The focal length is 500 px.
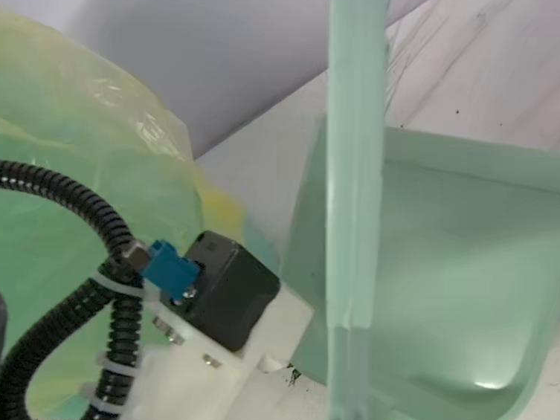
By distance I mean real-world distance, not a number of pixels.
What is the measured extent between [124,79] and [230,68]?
239mm

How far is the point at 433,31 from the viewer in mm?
418

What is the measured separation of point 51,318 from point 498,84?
1.021 ft

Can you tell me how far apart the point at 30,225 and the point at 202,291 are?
157 mm

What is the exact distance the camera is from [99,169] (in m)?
0.307

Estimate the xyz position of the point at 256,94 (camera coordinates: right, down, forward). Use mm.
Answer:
(-23, -118, 591)

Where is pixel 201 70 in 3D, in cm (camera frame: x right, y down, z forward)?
(-7.9, -13.6, 57.4)

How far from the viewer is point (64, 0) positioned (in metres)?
0.532

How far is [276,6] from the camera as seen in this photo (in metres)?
0.502

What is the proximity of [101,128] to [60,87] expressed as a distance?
0.095ft

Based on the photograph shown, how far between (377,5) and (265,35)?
0.457m

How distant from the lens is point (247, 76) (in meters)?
0.573

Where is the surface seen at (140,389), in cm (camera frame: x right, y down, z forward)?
(-4.8, 5.9, 17.5)

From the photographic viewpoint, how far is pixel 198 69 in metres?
0.575

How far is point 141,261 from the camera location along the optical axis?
17.2cm

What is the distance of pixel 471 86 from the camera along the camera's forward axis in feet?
1.201

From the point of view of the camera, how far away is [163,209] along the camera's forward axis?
12.75 inches
